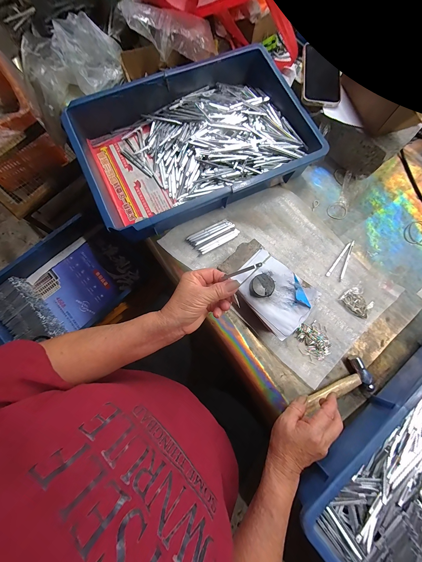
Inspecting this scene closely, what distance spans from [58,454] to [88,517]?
0.160ft

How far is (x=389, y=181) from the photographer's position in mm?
470

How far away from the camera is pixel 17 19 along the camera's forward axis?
0.53 metres

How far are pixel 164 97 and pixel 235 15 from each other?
248mm

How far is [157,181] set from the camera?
0.45 m

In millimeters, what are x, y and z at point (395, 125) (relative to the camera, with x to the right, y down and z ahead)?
(325, -275, 380)

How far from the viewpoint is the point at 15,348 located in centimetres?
25.5

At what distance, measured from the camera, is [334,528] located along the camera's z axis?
1.016 ft

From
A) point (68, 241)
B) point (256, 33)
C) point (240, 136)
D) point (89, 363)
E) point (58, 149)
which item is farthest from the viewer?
point (58, 149)

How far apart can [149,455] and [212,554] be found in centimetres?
9.4

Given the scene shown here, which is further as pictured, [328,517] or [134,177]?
[134,177]

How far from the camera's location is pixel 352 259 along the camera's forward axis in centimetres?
43.3

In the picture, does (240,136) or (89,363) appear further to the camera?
(240,136)

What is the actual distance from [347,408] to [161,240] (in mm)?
455

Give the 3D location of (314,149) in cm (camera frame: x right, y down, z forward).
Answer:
(19.6, -25.0, 40.8)

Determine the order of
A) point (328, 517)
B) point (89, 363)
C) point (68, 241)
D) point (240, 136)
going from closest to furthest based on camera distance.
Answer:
point (89, 363)
point (328, 517)
point (240, 136)
point (68, 241)

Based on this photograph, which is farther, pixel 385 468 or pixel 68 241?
pixel 68 241

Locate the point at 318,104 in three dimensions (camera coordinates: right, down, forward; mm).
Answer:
(202, -333, 405)

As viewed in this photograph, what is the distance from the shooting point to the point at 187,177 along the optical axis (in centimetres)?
43.4

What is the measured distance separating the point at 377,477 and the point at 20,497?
44.0 centimetres

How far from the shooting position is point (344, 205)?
1.493 ft

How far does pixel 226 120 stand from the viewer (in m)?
0.44

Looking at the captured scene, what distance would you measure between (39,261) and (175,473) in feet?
2.26
